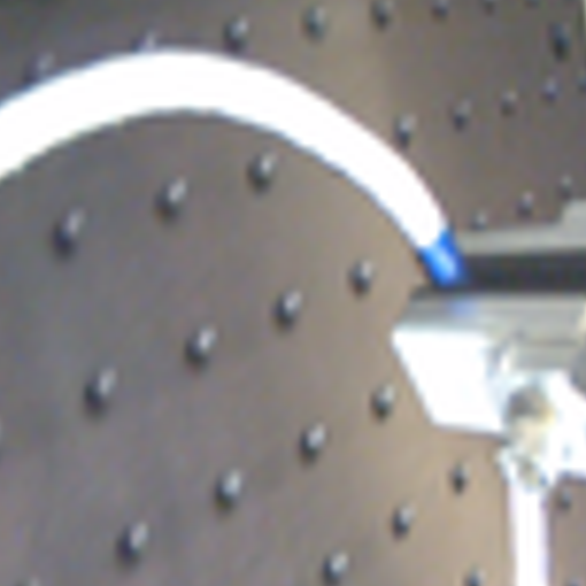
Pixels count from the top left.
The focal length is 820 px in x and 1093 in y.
Which is more close to camera, the point at 543,26 or the point at 242,11?
The point at 242,11

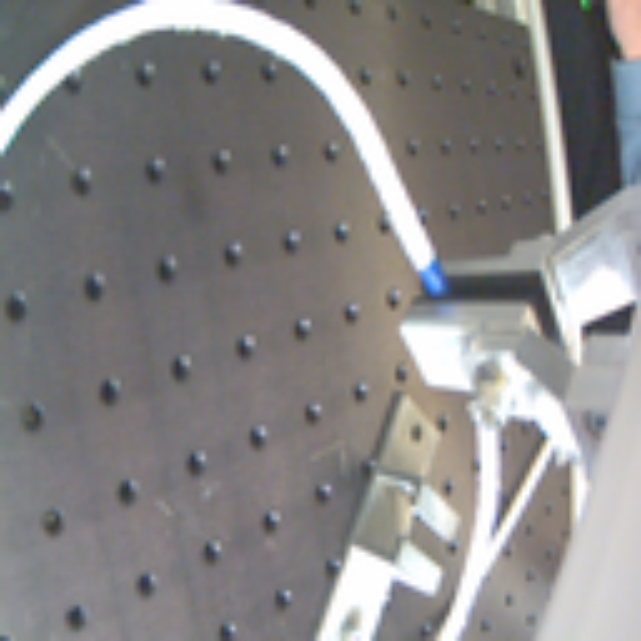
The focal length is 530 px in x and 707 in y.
Which is more close to camera, the point at 363,583 or the point at 187,147?
The point at 187,147

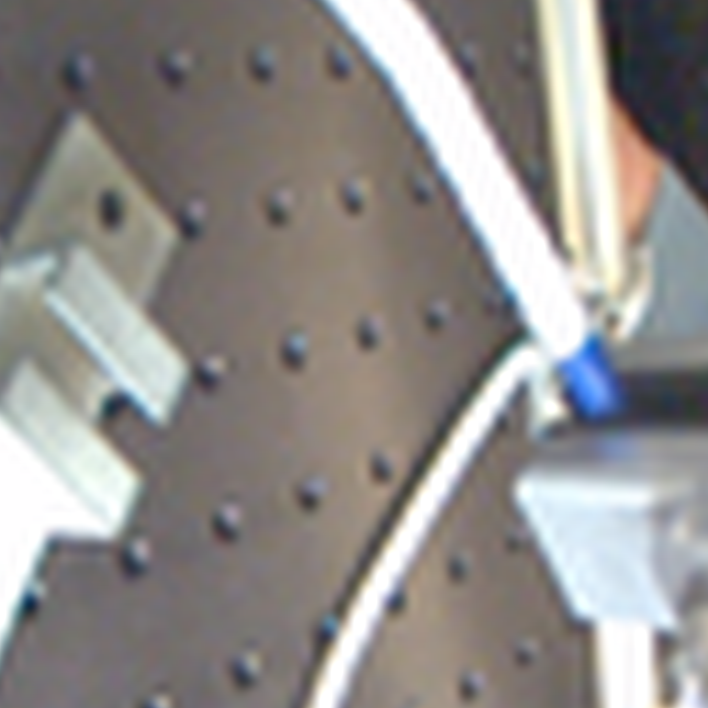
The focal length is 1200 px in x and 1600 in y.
Which is more close to camera, the point at 691,264 or the point at 455,16?
The point at 455,16

